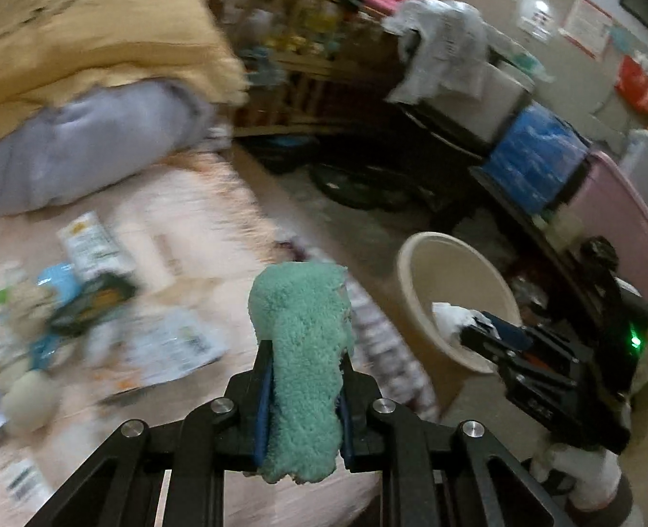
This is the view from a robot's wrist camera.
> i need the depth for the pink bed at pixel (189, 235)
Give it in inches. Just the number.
12.5
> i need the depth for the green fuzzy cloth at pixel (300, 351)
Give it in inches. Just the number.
4.5
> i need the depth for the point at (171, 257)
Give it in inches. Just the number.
11.8
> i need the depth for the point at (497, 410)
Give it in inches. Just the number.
34.7
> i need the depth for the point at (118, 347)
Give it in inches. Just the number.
8.1
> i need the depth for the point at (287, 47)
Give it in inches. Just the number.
32.3
